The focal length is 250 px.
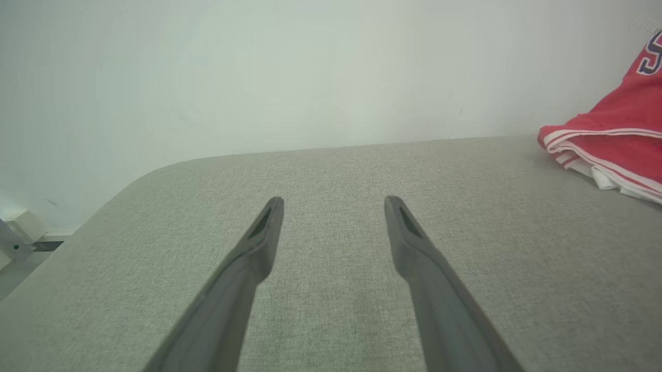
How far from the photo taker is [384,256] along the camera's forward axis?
0.20 m

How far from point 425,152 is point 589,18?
471 mm

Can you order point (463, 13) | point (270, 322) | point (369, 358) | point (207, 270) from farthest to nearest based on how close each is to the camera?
1. point (463, 13)
2. point (207, 270)
3. point (270, 322)
4. point (369, 358)

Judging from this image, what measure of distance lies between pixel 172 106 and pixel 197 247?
440 millimetres

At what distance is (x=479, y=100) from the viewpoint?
533 mm

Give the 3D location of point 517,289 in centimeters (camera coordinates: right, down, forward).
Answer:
(12.8, 6.4, 17.0)

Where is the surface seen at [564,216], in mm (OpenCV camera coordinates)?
(209, 18, 219)

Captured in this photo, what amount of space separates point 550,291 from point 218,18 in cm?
59.9

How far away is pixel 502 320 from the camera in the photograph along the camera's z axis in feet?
0.51

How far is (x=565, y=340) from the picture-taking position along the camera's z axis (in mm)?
143

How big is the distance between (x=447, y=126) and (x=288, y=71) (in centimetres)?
36.3

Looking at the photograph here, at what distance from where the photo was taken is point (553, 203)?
0.23 m

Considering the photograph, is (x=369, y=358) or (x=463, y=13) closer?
(x=369, y=358)

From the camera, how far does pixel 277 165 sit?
356mm

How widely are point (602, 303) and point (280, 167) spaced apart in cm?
33.5

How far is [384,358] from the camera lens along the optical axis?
0.15 m

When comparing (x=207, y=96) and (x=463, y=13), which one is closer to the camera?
(x=463, y=13)

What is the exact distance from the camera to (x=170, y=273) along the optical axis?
20.9 centimetres

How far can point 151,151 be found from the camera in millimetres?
582

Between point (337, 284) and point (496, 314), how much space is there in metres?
0.10

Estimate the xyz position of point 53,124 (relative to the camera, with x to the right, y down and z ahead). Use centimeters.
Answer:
(-64.9, -16.9, 54.5)

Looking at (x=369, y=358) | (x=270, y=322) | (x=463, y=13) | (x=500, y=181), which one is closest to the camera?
(x=369, y=358)

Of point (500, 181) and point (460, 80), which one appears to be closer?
point (500, 181)
